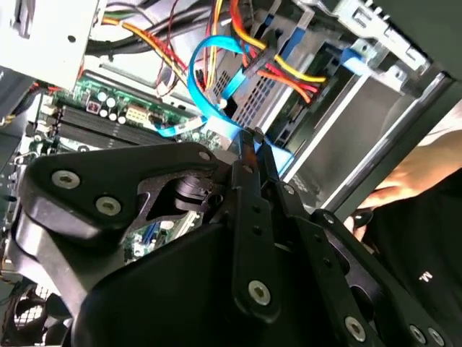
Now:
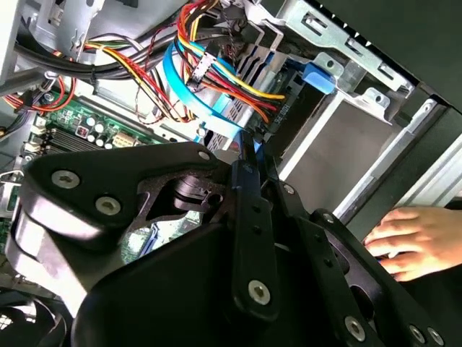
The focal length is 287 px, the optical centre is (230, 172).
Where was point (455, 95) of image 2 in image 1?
[461, 70]
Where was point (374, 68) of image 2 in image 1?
[402, 52]
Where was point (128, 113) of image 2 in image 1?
[136, 84]
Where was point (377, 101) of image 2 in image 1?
[397, 76]
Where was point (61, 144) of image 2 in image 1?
[72, 122]
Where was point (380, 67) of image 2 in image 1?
[407, 51]
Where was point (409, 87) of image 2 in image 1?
[426, 65]
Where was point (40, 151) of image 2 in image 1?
[52, 131]
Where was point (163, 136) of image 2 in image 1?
[172, 104]
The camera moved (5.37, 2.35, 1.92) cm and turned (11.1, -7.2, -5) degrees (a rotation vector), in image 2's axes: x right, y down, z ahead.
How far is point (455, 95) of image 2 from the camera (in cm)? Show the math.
Same point in image 1: (461, 70)
Lens distortion: small
Without the rotation = (461, 70) rotated by (-11.1, 7.2, 5) degrees = (521, 144)
Disparity in x = 521 - 455 = 66 px
Pixels from centre = 521 - 230 = 291 px
Depth = (focal length * move right - pixels from centre * move ahead) / disparity = (287 * 5.37 - 291 * 1.92) / 66 = (1541.19 - 558.72) / 66 = 982.47 / 66 = 14.9 cm
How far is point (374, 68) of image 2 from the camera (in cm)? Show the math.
Same point in image 1: (402, 52)
Lens distortion: small
Without the rotation = (402, 52) rotated by (-11.1, 7.2, 5) degrees = (451, 123)
Disparity in x = 451 - 374 = 77 px
Pixels from centre = 451 - 230 = 221 px
Depth = (focal length * move right - pixels from centre * move ahead) / disparity = (287 * 5.37 - 221 * 1.92) / 77 = (1541.19 - 424.32) / 77 = 1116.87 / 77 = 14.5 cm
